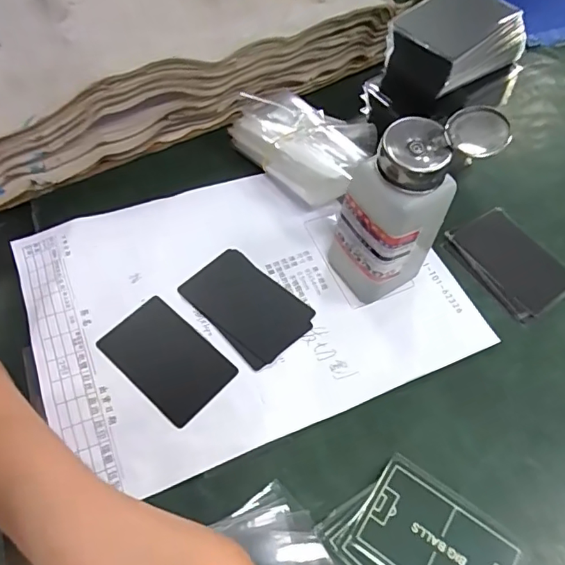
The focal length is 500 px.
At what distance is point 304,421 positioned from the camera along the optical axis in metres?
0.321

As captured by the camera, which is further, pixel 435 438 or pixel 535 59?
pixel 535 59

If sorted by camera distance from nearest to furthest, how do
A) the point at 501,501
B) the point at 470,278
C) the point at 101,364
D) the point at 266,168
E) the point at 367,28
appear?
the point at 501,501 → the point at 101,364 → the point at 470,278 → the point at 266,168 → the point at 367,28

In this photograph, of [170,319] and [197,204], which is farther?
[197,204]

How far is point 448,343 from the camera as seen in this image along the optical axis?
354 millimetres

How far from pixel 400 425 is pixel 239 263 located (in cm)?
16.1

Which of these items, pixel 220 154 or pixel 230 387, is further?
pixel 220 154

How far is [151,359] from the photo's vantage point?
33.7 centimetres

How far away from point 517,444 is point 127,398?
25.0 centimetres

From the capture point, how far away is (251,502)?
29.4 cm

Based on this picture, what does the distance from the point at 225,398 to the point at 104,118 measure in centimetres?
23.2

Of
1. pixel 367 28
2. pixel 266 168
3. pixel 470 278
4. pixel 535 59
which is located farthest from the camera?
pixel 535 59

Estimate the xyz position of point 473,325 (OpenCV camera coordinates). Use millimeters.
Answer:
(138, 31, 363)

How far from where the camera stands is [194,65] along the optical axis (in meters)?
0.390

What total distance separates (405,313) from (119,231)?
0.743 feet

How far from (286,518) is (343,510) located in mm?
33

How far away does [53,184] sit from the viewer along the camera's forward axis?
39.9 centimetres

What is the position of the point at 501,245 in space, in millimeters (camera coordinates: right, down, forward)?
(176, -30, 404)

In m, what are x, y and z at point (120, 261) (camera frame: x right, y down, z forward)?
(-0.120, -0.016, 0.373)

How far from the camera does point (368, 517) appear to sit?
285 millimetres

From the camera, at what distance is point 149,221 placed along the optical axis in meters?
0.399

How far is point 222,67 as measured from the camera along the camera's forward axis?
407 millimetres

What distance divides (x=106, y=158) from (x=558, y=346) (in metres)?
0.375
